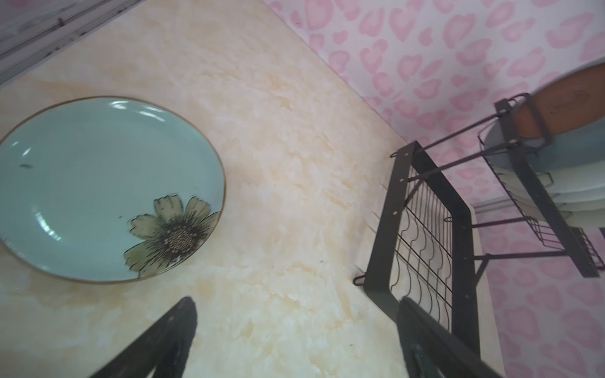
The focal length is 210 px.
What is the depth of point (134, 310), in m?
0.22
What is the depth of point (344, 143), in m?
0.50
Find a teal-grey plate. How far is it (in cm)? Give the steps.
Location: (112, 175)
Opposite edges: (112, 97), (112, 281)
Apparent size = 281 - 97 = 184 px
Actual size: about 18.8 cm
Distance from the camera = focal length * actual size / apparent size = 210 * 18.8 / 184 = 21.5 cm
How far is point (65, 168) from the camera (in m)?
0.21
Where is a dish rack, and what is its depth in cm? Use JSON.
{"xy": [423, 240], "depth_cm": 52.0}
